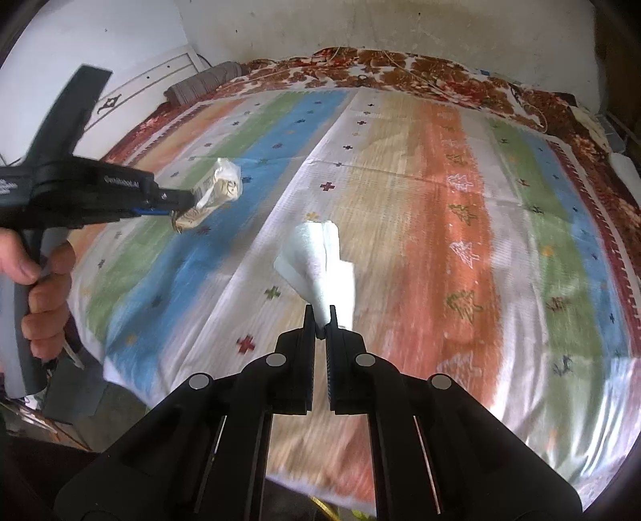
Q: Is the point at (292,440) at less than 97 mm from the camera?
A: No
Q: Estimate the camera's range to the point at (325,431). Roughly is fine.
A: Approx. 157 mm
Q: whats closer to the camera the point at (200,146) or the point at (461,381)
A: The point at (461,381)
Q: Checking: how far is the point at (375,89) from my camera right now? Roughly is fine.
A: Approx. 613 mm
